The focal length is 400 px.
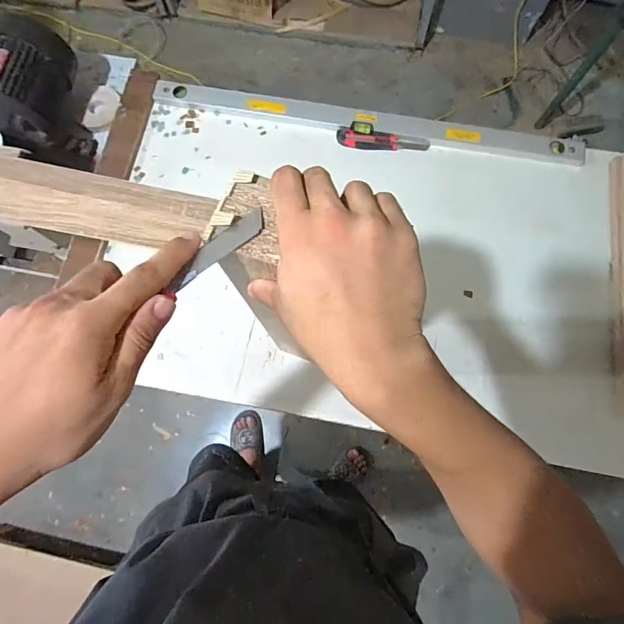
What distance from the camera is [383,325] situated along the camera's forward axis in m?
0.24

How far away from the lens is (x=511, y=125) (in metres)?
1.89

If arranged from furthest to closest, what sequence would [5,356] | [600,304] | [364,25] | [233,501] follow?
1. [364,25]
2. [600,304]
3. [233,501]
4. [5,356]

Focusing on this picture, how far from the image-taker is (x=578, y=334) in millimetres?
826

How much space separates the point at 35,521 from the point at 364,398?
6.133ft

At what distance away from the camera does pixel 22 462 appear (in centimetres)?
21.1

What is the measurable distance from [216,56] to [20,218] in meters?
1.29

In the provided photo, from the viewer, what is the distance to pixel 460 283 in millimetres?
841

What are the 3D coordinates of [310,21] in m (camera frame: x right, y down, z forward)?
(-0.006, -1.455, 1.993)

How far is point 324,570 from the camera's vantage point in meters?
0.42

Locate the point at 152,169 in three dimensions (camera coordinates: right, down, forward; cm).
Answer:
(-36.9, -33.1, 93.5)

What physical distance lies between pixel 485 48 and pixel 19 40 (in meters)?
1.82

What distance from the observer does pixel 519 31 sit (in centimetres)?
177.3

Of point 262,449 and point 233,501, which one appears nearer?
point 233,501

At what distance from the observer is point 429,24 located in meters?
1.84

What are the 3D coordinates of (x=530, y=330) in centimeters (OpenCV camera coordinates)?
(46.9, 3.9, 86.4)

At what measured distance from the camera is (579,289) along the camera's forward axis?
2.760 feet

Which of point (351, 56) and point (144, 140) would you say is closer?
point (144, 140)

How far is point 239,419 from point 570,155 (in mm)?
1359

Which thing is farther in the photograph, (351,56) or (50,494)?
(351,56)

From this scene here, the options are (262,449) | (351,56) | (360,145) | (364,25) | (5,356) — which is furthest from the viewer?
(364,25)

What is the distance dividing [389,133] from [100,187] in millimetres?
654

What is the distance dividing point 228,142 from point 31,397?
2.801 feet
